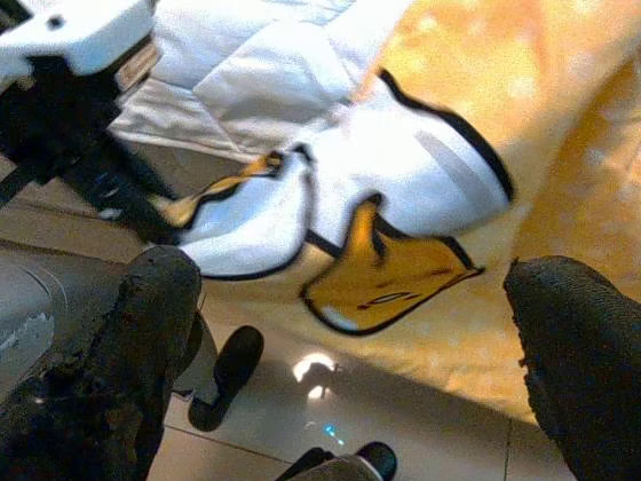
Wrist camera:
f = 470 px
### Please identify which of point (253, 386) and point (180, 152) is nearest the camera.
Point (180, 152)

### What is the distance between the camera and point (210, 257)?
About 25.1 cm

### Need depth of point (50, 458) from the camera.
About 5.4 cm

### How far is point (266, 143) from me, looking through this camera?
About 35.7 cm

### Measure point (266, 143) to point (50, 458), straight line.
About 32.0 cm

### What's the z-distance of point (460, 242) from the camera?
About 25.8 cm

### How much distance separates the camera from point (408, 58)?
About 25.7 cm

